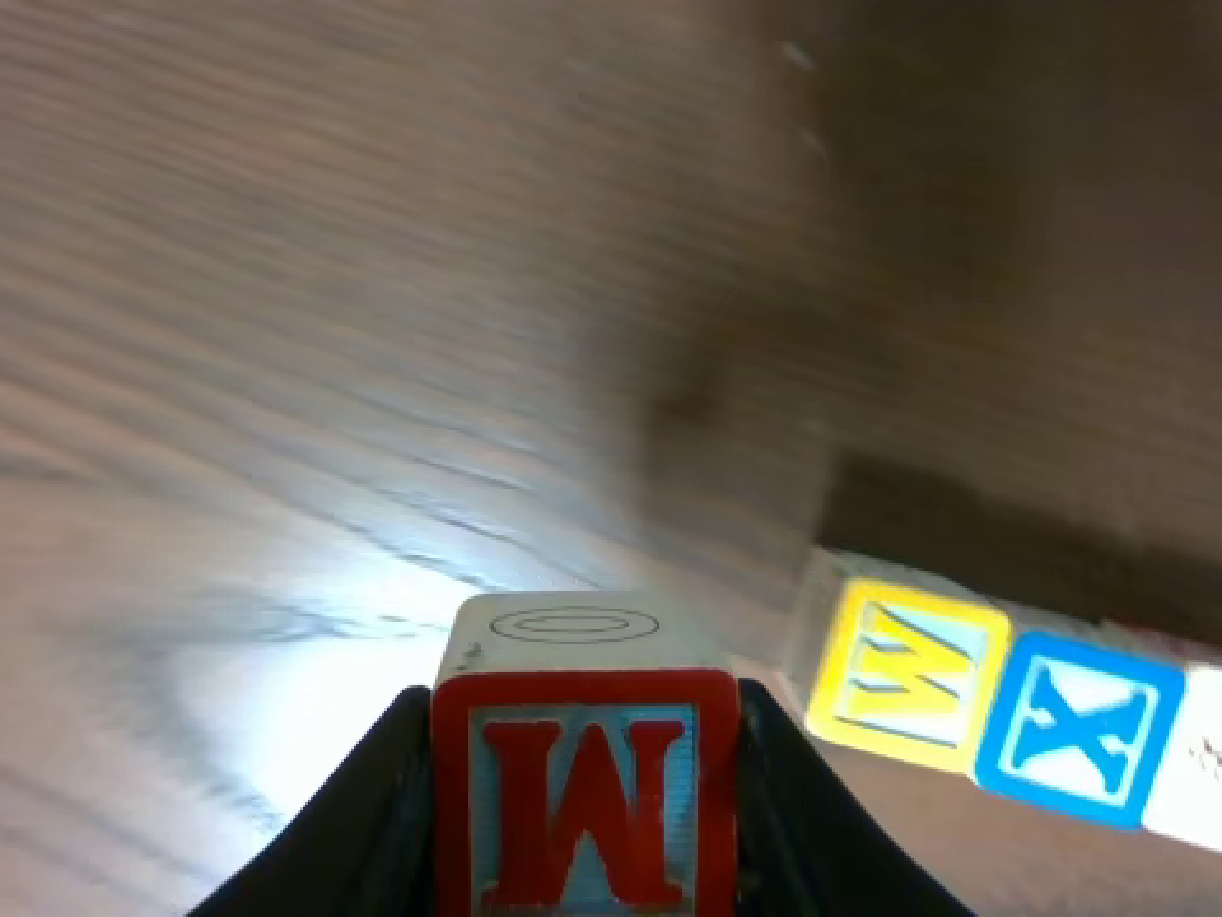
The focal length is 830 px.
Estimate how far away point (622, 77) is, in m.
0.17
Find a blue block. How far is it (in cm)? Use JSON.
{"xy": [1090, 699], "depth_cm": 14.3}
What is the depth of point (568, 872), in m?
0.08
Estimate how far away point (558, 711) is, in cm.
7.9
